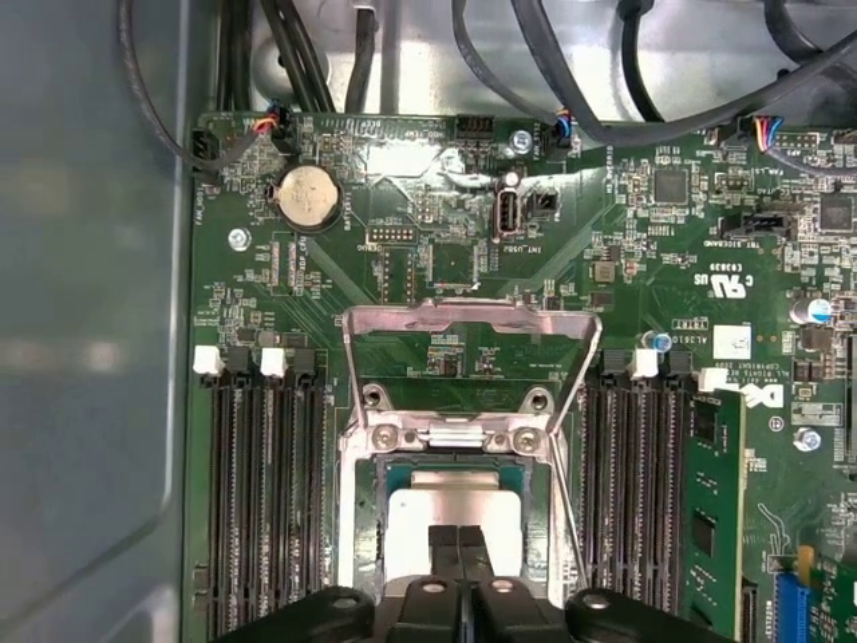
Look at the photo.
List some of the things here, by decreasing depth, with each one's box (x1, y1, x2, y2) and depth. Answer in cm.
1. black cable: [230, 0, 252, 111], 19.4 cm
2. black cable: [344, 9, 378, 114], 19.3 cm
3. black cable: [279, 0, 336, 113], 19.0 cm
4. black cable: [260, 0, 317, 113], 18.9 cm
5. black cable: [620, 11, 664, 122], 18.6 cm
6. silver screw: [509, 130, 533, 155], 18.0 cm
7. silver screw: [793, 427, 822, 453], 17.9 cm
8. silver screw: [228, 228, 250, 252], 17.8 cm
9. silver screw: [513, 429, 541, 454], 17.5 cm
10. metal CPU socket bracket: [337, 299, 603, 587], 17.4 cm
11. silver screw: [371, 425, 398, 450], 17.4 cm
12. blue connector: [777, 572, 810, 643], 17.3 cm
13. green motherboard: [183, 114, 857, 642], 16.0 cm
14. black cable: [451, 0, 556, 125], 12.9 cm
15. black cable: [512, 0, 857, 146], 12.3 cm
16. silver screw: [582, 593, 609, 610], 10.3 cm

